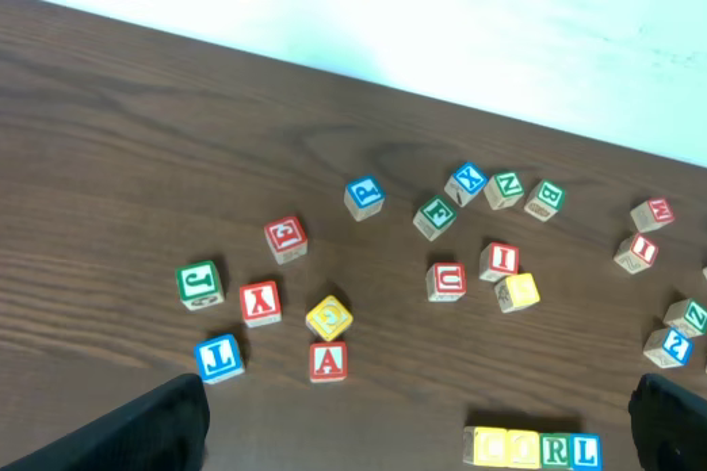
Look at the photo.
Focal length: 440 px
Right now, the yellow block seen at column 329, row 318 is 0.299 m from the gripper tips.
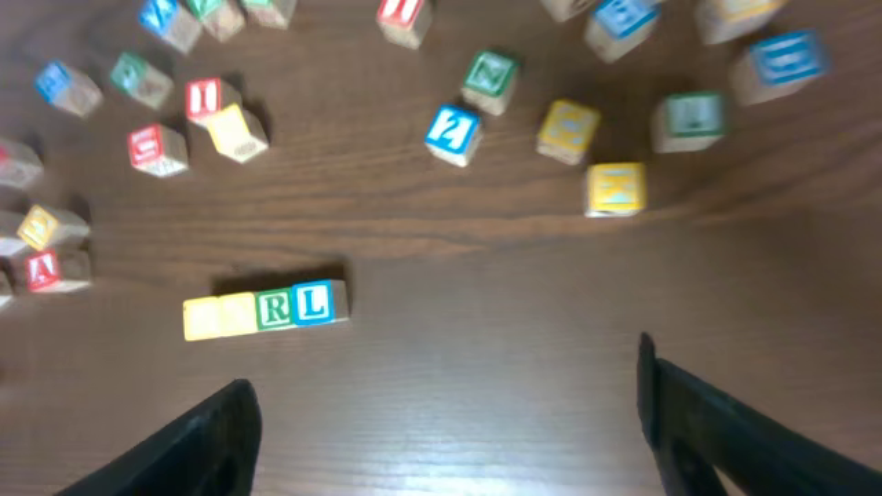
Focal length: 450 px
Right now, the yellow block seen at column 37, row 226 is 0.440 m from the gripper tips.
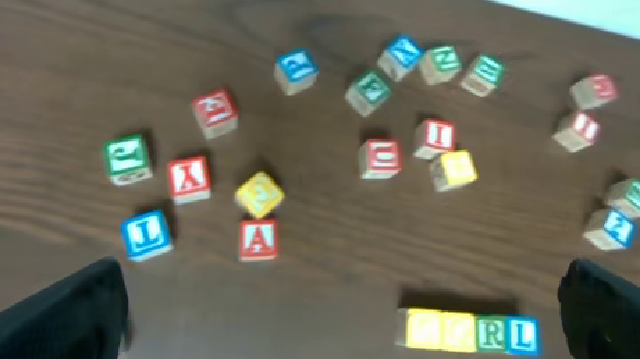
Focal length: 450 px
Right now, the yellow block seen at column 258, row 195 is 0.296 m from the gripper tips.
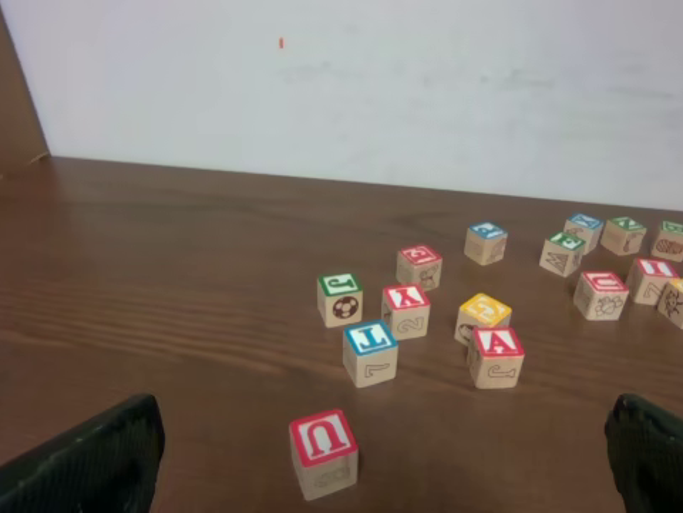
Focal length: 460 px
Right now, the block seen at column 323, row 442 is 0.166 m from the gripper tips.
